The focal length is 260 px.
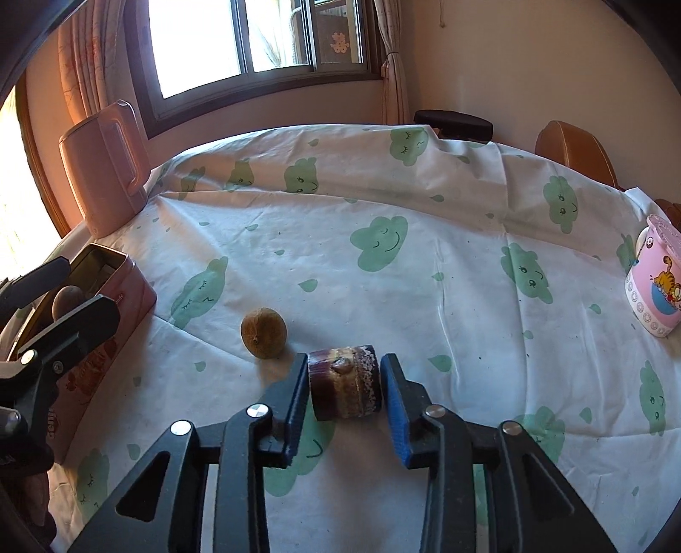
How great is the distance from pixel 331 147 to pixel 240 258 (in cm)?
16.4

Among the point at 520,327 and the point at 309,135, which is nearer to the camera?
the point at 520,327

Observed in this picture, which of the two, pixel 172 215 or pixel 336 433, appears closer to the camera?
pixel 336 433

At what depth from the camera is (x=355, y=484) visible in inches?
3.73

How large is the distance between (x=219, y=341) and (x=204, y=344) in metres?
0.012

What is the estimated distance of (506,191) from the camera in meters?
0.204

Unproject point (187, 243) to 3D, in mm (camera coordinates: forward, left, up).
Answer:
(235, 163, 52)

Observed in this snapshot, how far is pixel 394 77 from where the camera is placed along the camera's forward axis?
1519 millimetres

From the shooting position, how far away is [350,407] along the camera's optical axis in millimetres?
101

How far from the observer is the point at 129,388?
0.423 feet

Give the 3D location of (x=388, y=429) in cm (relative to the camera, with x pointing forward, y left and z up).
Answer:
(11.1, -2.1, -6.5)

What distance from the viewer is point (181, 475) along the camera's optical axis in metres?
0.045

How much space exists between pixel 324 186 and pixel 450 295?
0.181m

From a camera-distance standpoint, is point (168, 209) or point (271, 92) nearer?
point (168, 209)

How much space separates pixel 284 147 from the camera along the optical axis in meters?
0.281

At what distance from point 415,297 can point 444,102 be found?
2.415 metres

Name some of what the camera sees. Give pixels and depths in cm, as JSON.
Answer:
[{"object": "tablecloth", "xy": [426, 272], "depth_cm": 17.8}, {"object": "short dark purple-brown fruit chunk", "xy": [344, 389], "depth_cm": 10.0}]

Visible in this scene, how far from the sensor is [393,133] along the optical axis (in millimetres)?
249
